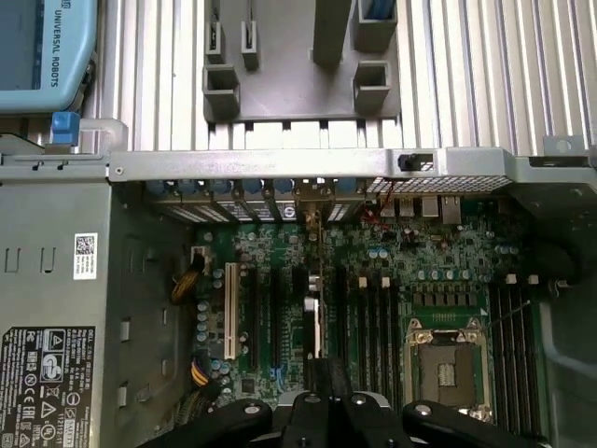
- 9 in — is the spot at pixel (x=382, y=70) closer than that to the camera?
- No.
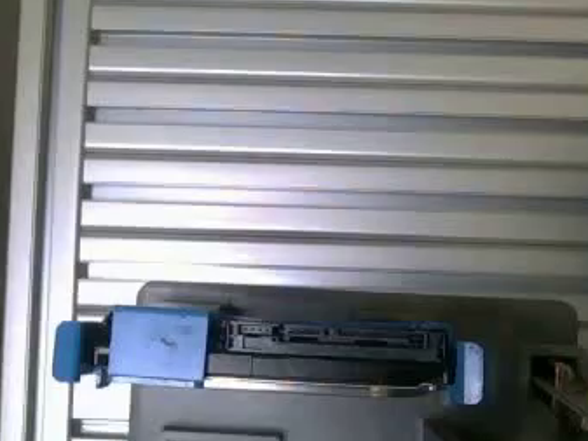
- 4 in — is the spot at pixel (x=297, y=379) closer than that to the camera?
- No.
